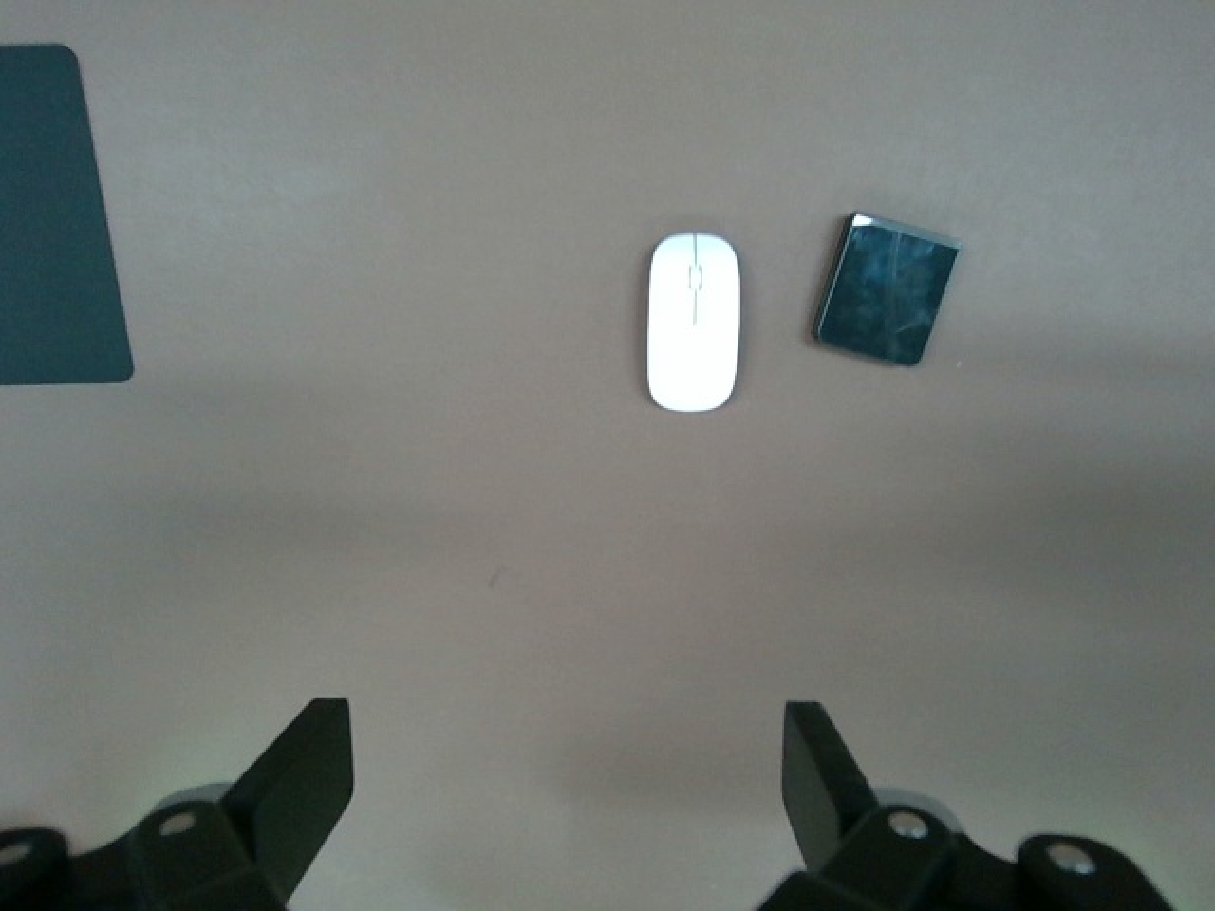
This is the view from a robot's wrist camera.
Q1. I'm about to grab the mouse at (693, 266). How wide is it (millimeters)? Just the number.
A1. 57

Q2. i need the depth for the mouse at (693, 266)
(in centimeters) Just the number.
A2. 45.8

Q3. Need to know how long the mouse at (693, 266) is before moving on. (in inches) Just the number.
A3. 4.4

